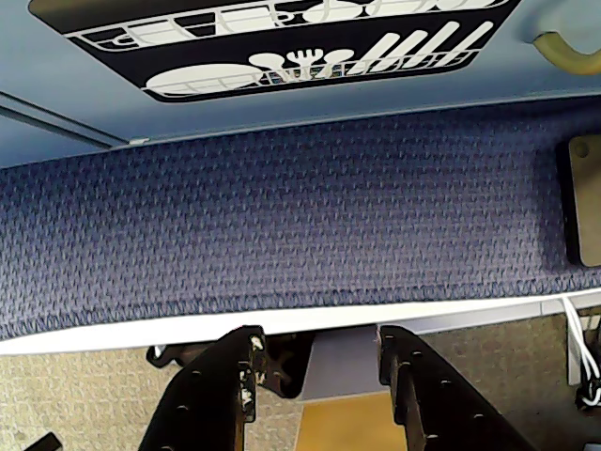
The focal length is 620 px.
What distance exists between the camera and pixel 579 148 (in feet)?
0.885

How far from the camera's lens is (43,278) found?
0.283 metres

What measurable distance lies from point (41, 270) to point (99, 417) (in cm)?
77.8

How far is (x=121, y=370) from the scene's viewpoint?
949 millimetres

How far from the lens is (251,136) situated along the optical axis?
0.908 ft

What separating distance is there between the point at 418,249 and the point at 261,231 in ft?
0.236

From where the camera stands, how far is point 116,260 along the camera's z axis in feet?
0.923

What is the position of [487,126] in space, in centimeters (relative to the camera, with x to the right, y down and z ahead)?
(7.5, -4.3, 27.7)

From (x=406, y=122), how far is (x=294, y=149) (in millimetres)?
52

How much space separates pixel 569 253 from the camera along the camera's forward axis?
0.932 feet

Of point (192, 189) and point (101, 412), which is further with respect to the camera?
point (101, 412)

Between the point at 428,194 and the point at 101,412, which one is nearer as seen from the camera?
the point at 428,194

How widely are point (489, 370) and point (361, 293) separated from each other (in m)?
0.755

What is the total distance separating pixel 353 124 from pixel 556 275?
11.9 centimetres

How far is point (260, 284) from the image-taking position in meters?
0.283

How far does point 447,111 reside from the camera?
0.278m

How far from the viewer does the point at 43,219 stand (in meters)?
0.280

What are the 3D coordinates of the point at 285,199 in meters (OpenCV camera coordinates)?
(-0.016, -0.010, 0.279)

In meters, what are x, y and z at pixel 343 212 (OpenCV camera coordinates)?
(0.010, -0.004, 0.280)

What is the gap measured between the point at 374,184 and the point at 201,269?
0.288ft

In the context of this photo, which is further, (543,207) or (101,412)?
(101,412)
